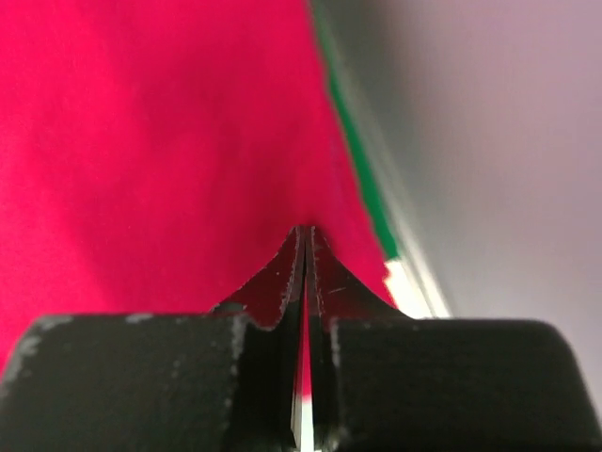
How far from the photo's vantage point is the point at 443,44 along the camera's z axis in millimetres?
183

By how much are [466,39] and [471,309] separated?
13.7 centimetres

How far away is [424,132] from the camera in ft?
0.604

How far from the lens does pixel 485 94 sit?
7.24 inches

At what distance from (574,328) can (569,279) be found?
2.6 centimetres

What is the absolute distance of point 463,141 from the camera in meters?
0.185

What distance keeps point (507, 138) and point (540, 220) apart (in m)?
0.045

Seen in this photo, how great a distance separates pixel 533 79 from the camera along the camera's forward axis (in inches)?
7.17

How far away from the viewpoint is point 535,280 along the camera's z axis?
0.614 ft

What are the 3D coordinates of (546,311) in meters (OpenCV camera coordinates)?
(0.124, 0.043, 0.188)

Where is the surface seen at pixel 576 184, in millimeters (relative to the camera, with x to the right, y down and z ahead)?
(138, -23, 185)

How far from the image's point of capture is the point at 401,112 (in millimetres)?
185

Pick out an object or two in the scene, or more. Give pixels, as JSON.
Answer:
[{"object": "magenta t-shirt", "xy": [142, 140]}, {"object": "green t-shirt", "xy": [362, 169]}]

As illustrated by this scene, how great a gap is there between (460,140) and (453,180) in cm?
2.0

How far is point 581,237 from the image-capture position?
187 millimetres
